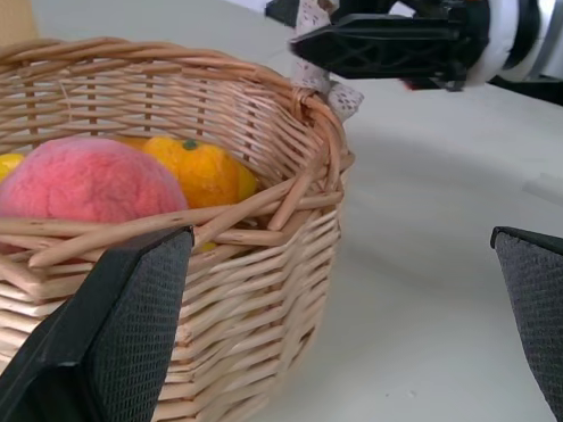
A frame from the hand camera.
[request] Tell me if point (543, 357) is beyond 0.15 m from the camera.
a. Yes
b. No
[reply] b. No
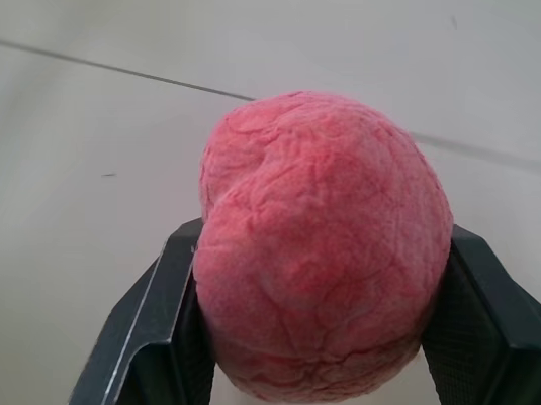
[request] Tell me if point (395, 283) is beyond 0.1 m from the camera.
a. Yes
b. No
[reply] b. No
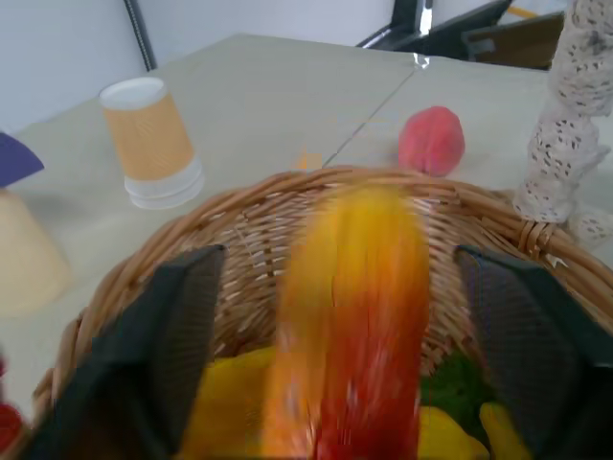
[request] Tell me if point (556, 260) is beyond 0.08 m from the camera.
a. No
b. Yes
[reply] b. Yes
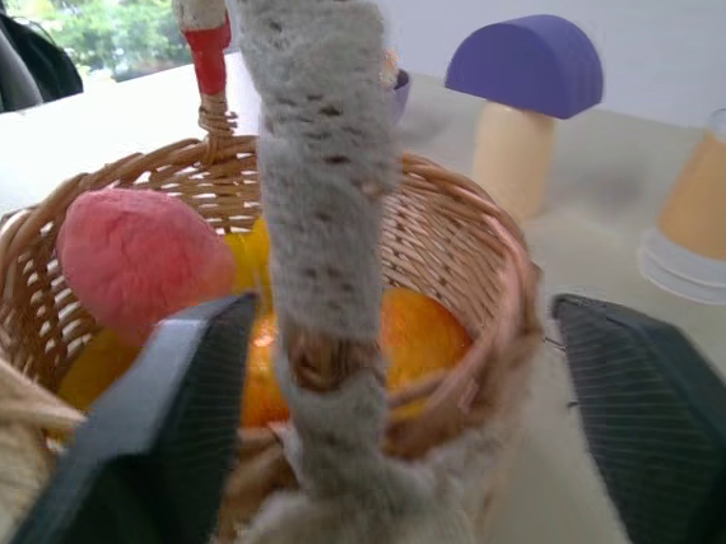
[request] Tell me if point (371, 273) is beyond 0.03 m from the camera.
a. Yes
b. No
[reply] a. Yes
